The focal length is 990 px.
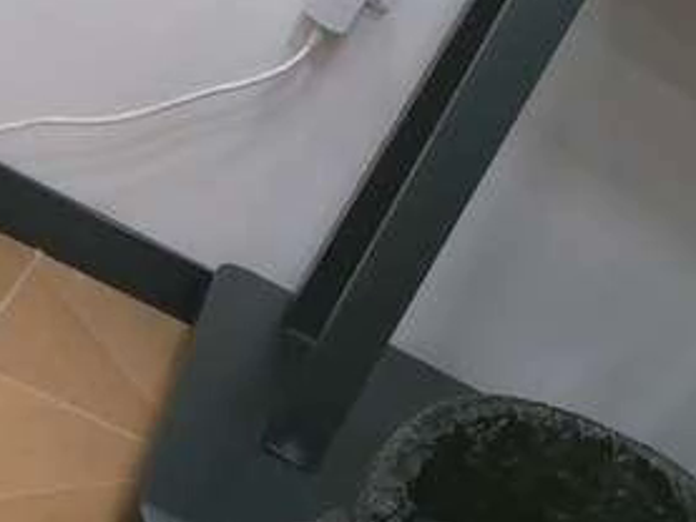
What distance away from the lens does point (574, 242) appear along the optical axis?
38.14 inches

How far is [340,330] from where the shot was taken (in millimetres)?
647

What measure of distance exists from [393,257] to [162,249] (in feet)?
1.21

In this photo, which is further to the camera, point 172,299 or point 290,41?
point 172,299

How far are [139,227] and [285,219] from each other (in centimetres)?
13.9

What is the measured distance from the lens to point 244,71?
89.8cm

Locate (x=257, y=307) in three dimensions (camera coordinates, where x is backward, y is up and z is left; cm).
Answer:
(-86.7, -4.2, 8.0)

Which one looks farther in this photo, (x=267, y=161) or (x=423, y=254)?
(x=267, y=161)

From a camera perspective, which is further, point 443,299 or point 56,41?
point 443,299

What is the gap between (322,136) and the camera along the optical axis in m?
0.92

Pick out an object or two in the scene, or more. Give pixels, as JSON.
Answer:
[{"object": "bin", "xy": [659, 515]}]

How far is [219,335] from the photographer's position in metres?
0.78

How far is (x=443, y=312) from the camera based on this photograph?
3.241ft

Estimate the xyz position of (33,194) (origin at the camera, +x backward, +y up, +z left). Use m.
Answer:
(-0.923, 0.061, 0.294)

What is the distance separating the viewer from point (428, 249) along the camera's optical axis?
64.2 cm

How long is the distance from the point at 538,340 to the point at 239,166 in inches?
13.59

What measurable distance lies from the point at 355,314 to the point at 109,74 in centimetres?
38.7

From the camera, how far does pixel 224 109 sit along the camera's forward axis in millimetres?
909
